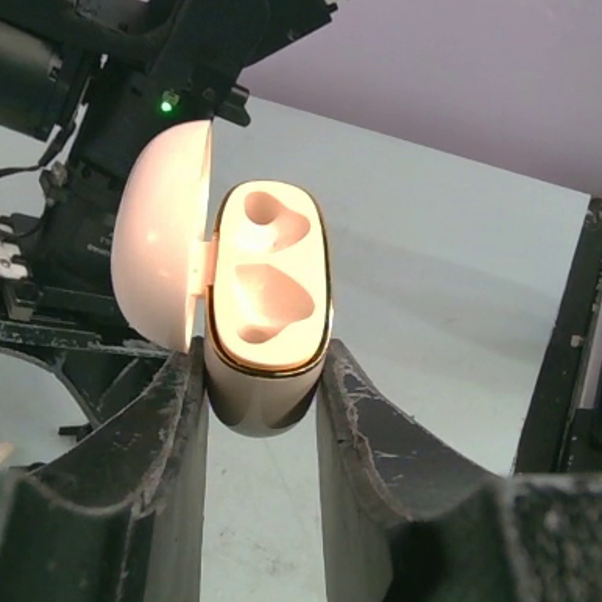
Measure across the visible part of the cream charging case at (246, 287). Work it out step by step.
True size ≈ 4.8 cm
Edges: (135, 168), (320, 366)
Size in pixels = sqrt((320 - 135)^2 + (366 - 168)^2) = 271 px
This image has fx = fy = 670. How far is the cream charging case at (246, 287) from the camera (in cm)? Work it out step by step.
Distance from the camera = focal length * true size / size in pixels = 670 * 4.8 / 271 = 11.9 cm
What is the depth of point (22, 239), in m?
0.31
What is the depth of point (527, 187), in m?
0.74
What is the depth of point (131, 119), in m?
0.28
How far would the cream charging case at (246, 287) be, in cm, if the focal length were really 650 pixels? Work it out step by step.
Distance from the camera = focal length * true size / size in pixels = 650 * 4.8 / 271 = 11.5 cm
